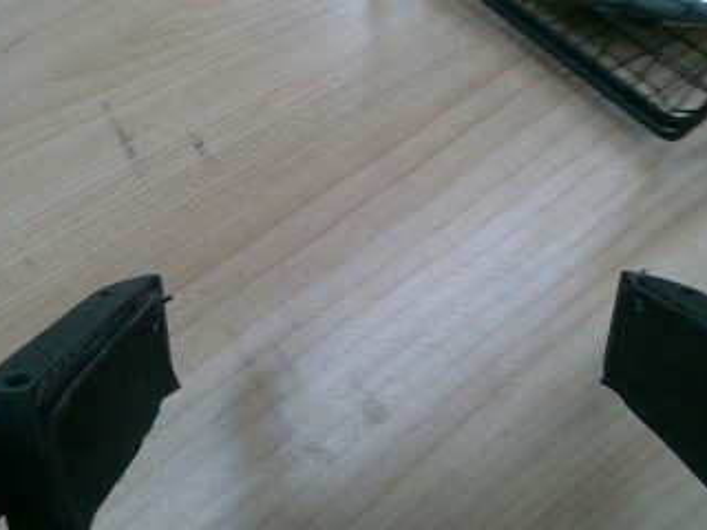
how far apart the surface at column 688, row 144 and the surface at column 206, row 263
about 15 cm

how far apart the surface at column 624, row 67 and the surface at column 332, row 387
about 14 cm

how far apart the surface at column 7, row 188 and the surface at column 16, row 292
about 4 cm

